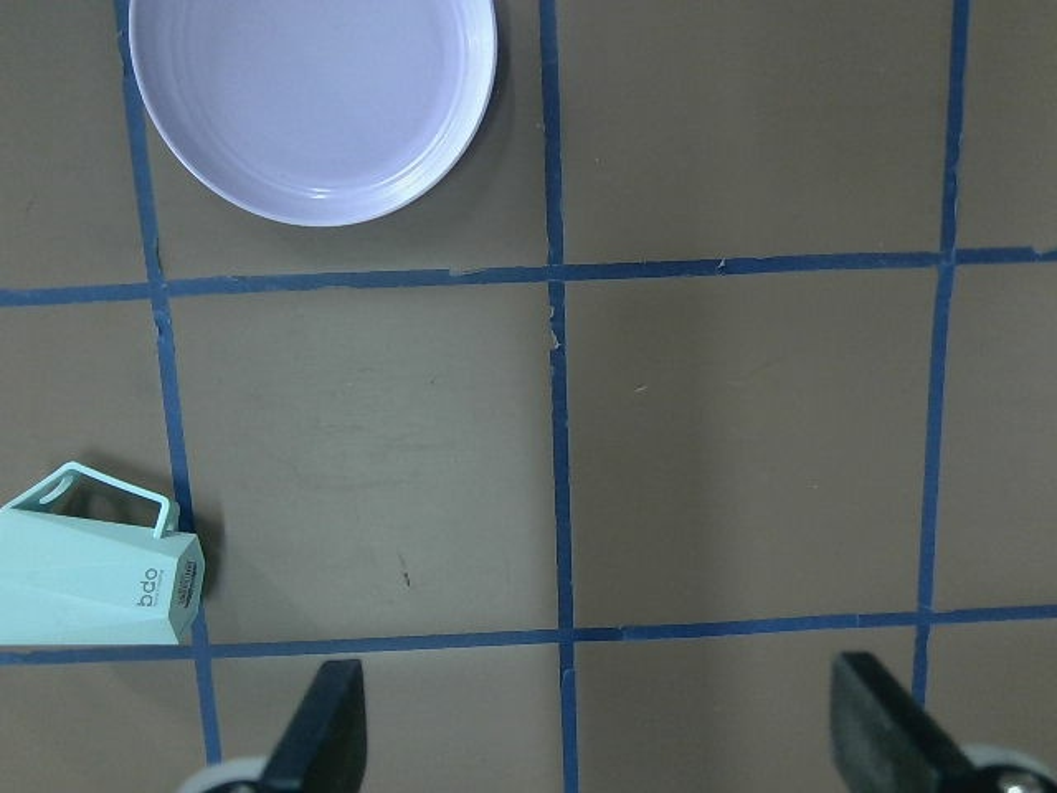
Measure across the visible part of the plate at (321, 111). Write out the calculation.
True size ≈ 18.6 cm
Edges: (149, 113), (483, 113)
Size in the image = 483 - 149 = 334 px
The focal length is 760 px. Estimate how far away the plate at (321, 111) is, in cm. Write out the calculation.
Distance = focal length · true size / size in the image = 760 · 18.6 / 334 = 42.3 cm
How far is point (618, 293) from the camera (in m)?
0.469
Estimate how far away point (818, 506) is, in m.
0.498
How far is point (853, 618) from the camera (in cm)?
51.3
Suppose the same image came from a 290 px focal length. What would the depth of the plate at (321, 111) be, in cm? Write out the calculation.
Distance = focal length · true size / size in the image = 290 · 18.6 / 334 = 16.1 cm
